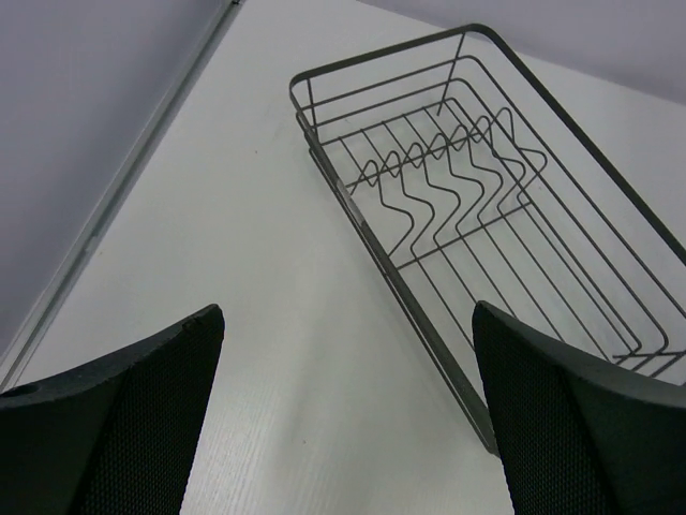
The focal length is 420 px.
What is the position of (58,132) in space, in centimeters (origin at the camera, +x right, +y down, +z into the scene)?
(-28.1, -12.2, 40.0)

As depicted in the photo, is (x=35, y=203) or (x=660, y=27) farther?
(x=660, y=27)

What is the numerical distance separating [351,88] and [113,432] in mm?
530

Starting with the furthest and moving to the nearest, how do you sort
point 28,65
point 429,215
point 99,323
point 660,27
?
point 660,27 > point 429,215 > point 99,323 > point 28,65

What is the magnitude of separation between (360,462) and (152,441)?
1.048 feet

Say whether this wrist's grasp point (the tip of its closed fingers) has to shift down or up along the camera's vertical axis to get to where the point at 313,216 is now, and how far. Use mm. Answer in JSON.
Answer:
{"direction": "up", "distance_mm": 67}

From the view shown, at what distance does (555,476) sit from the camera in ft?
0.29

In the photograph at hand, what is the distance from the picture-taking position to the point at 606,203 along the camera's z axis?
1.737 ft

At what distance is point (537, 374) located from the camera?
3.75 inches

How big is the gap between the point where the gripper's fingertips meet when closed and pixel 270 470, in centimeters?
28.3

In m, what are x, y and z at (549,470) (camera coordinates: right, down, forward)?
(0.043, 0.046, 0.090)

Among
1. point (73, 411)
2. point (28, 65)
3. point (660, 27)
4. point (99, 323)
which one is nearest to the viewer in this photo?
point (73, 411)

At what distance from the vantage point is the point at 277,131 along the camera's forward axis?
50.9 centimetres

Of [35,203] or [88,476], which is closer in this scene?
[88,476]

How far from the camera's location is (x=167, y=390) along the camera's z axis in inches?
4.12

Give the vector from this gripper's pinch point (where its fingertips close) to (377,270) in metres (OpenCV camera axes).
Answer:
(0.032, -0.006, 0.304)

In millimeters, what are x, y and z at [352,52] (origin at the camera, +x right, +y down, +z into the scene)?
(4, -287, 578)

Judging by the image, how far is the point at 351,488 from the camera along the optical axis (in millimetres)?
369

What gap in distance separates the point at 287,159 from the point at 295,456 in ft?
1.05

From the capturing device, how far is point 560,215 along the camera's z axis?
514 millimetres

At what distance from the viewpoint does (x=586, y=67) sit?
0.62 meters

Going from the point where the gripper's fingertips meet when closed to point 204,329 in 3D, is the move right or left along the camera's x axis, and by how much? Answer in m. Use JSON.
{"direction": "left", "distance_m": 0.043}

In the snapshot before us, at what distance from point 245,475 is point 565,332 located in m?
0.35

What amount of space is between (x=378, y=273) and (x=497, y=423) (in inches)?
13.07

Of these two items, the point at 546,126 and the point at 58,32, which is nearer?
the point at 58,32

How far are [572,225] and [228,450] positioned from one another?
456 mm

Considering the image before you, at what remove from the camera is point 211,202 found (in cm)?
46.2
